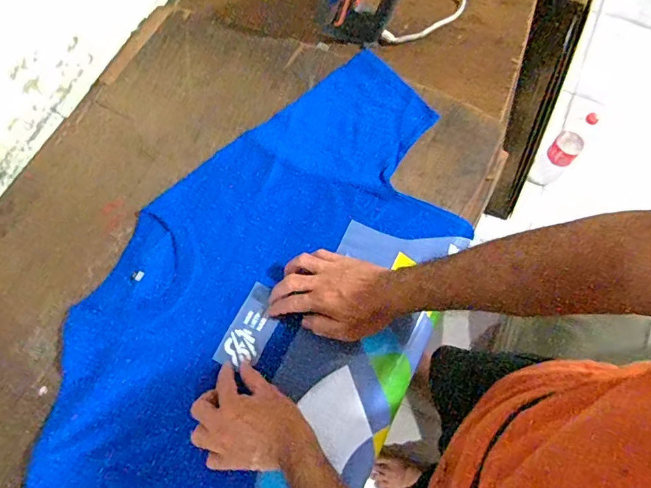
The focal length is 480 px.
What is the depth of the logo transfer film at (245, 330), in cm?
61.7
